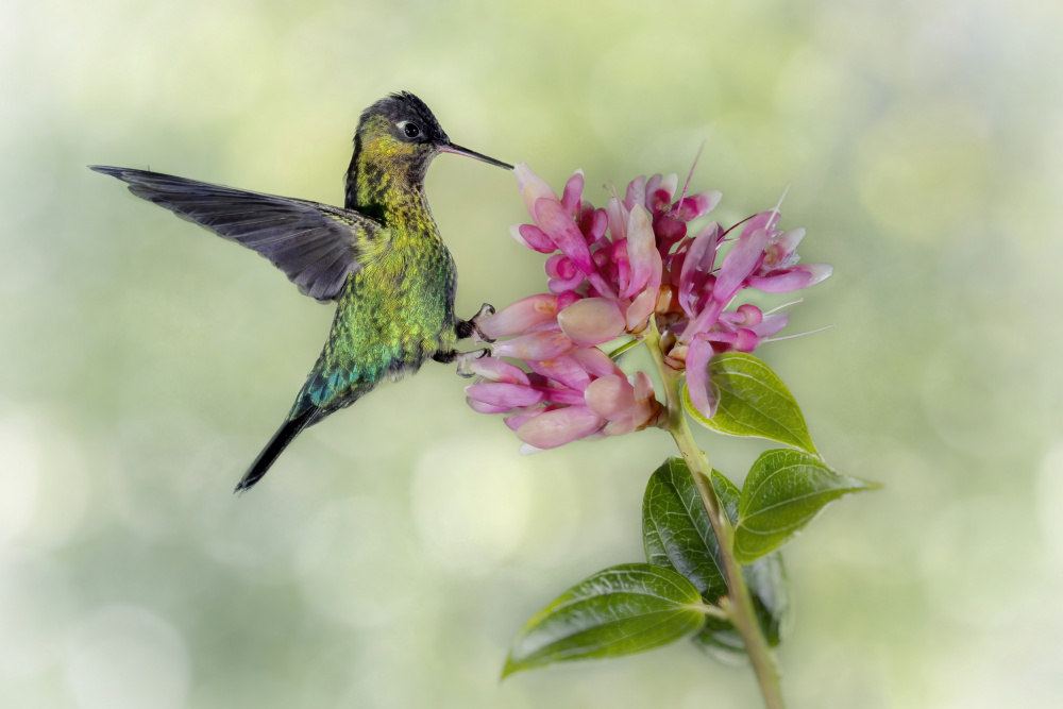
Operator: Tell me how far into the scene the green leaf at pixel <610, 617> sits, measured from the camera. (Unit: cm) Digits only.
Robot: 25.2
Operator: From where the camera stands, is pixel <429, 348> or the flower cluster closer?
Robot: flower cluster
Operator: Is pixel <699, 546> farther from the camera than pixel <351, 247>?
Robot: no
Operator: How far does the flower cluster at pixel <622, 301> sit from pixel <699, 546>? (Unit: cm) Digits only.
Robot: 6.3
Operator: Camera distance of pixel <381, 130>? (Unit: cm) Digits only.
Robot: 36.6
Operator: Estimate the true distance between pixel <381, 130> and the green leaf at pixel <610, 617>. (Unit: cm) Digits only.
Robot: 17.5
